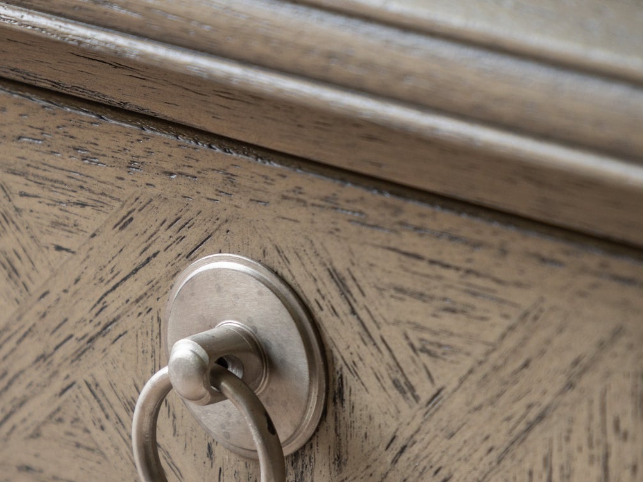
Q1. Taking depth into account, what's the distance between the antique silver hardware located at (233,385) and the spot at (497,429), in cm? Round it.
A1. 5 cm.

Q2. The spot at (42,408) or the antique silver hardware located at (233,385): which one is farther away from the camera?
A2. The spot at (42,408).

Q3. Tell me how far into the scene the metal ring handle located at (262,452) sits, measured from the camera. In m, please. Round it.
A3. 0.30 m.

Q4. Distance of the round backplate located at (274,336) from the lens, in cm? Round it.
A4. 31 cm.

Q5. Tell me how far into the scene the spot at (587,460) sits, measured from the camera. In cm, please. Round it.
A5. 29 cm.

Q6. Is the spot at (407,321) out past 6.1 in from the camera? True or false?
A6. True.

